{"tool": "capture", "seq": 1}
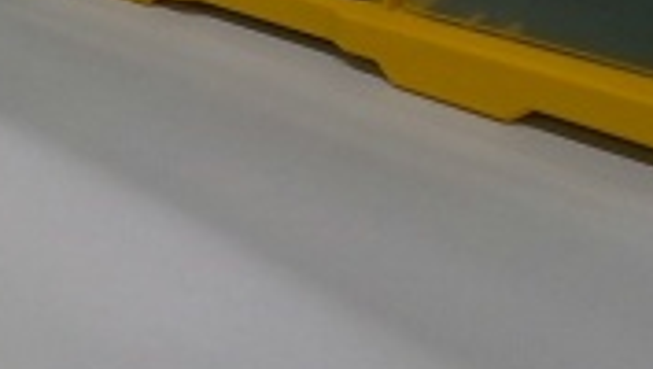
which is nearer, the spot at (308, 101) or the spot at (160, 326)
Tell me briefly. It looks like the spot at (160, 326) is nearer.
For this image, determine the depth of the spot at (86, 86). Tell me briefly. Somewhere near 13.2 inches.
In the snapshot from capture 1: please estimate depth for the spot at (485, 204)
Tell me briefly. Somewhere near 10.5 inches.
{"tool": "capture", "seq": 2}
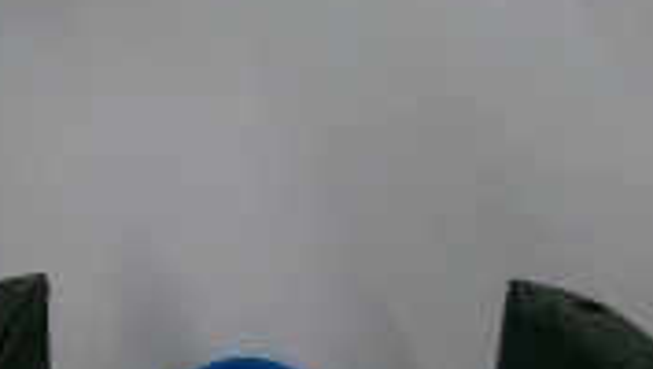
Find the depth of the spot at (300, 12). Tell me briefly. Somewhere near 6.4 inches.
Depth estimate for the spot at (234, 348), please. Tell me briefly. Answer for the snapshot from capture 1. Approximately 8.5 inches.
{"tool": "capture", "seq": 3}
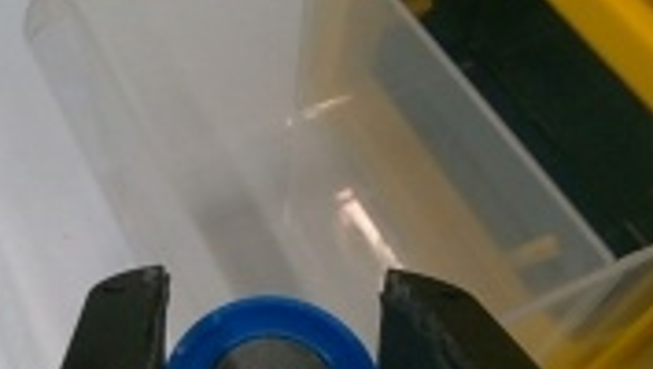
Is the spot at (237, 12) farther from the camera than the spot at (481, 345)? Yes.
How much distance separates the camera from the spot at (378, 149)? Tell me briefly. Approximately 10.1 inches.
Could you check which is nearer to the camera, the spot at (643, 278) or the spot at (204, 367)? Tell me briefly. Should be the spot at (204, 367).
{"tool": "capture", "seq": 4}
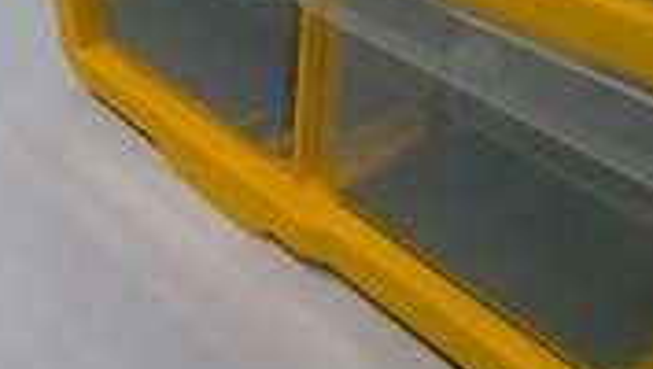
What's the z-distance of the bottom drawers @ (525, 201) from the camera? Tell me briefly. About 8.2 inches from the camera.
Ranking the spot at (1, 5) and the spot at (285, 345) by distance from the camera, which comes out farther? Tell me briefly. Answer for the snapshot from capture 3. the spot at (1, 5)
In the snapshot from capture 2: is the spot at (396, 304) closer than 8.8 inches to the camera Yes.
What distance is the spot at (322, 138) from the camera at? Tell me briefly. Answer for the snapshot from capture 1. Approximately 11.8 inches.
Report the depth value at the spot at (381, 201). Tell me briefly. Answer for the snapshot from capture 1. It's roughly 10.6 inches from the lens.
